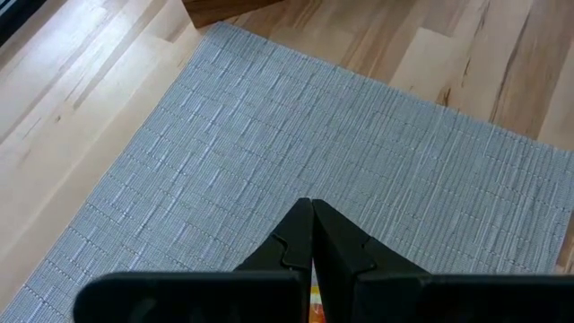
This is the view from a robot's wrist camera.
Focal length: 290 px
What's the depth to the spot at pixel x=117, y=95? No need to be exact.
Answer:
298 millimetres
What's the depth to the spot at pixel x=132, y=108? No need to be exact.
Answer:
291 millimetres
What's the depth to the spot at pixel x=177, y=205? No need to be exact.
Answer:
254 millimetres
